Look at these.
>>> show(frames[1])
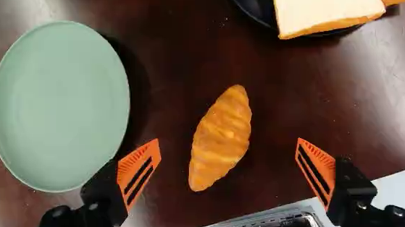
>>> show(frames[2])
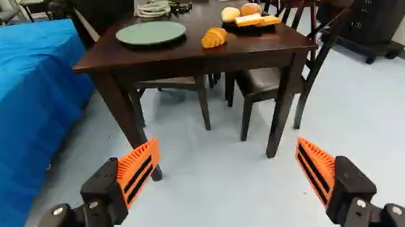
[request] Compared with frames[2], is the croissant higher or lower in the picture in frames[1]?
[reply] Lower
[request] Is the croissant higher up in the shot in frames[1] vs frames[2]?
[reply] No
